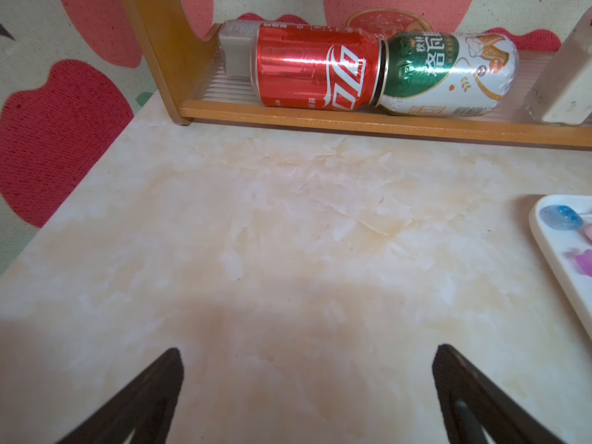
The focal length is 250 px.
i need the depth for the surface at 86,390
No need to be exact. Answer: 0.14 m
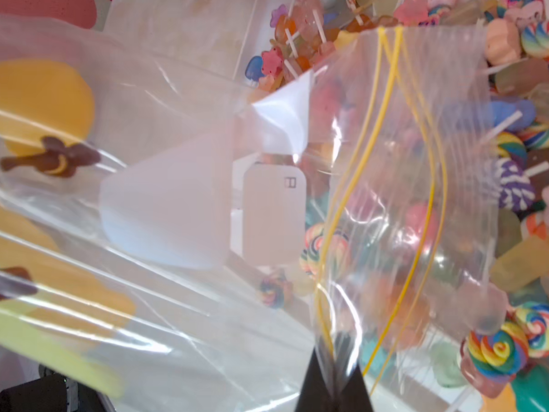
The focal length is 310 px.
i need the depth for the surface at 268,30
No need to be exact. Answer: 0.28 m
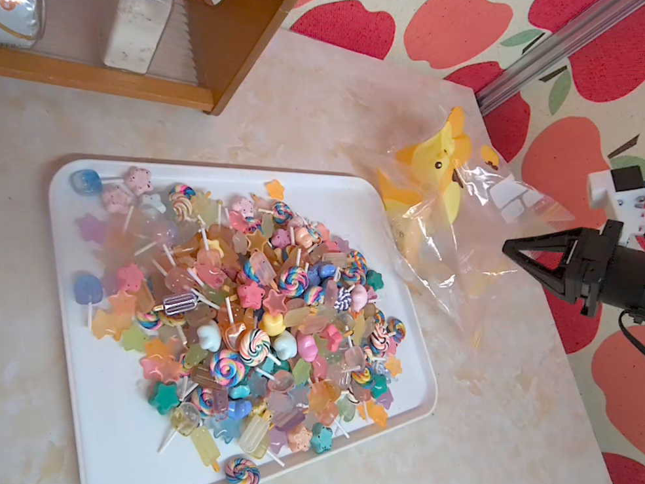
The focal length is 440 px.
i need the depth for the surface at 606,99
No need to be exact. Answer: 0.78 m
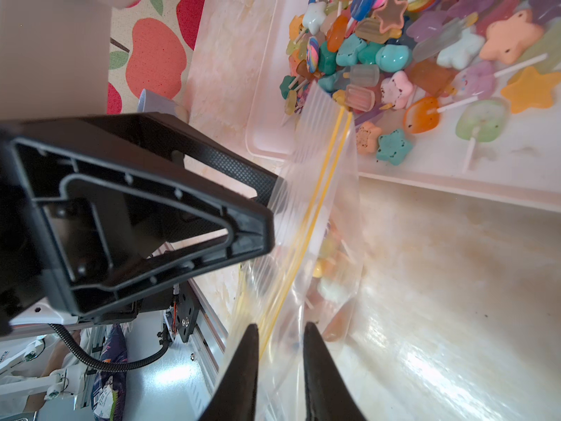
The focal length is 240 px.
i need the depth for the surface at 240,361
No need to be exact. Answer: 0.07 m
